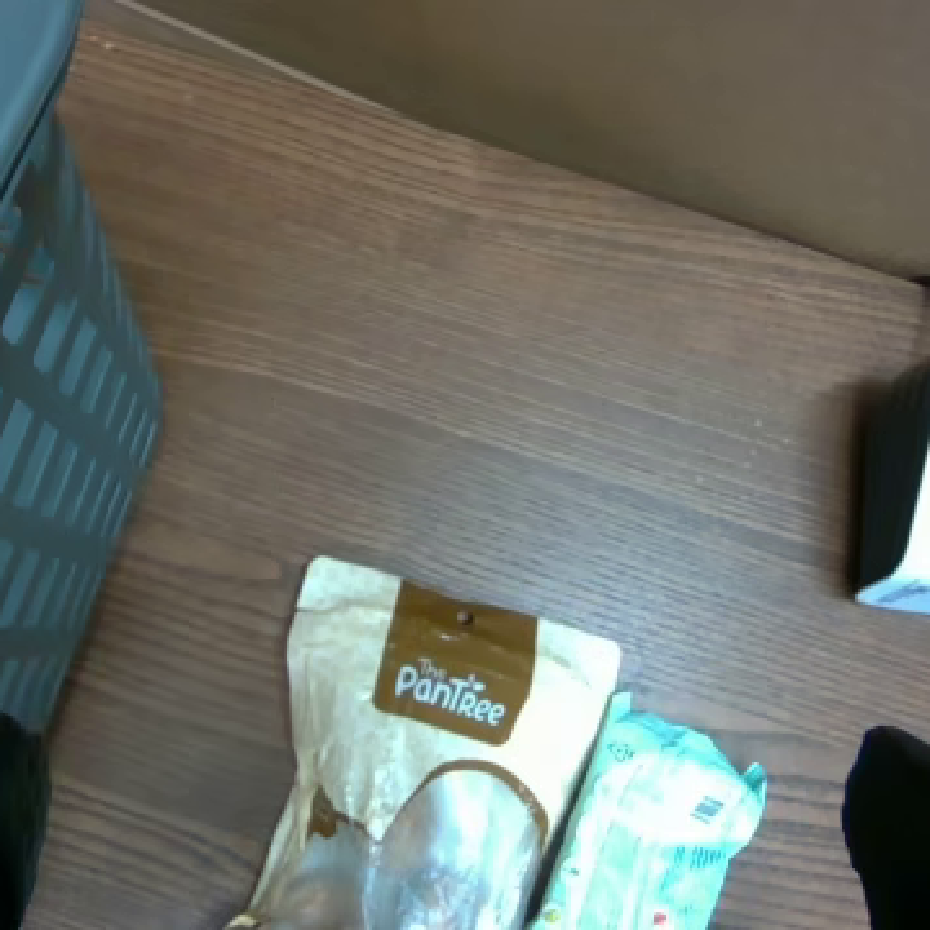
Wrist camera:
If a divider were set up midway between the Pantree pouch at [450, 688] and the teal pack, which compartment would the teal pack end up in, from the camera's view: right or left?
Answer:
right
If sunlight bounced off a mirror at the teal pack and landed on the Pantree pouch, which way in the frame would the reflected light travel, left or right?
Answer:
left
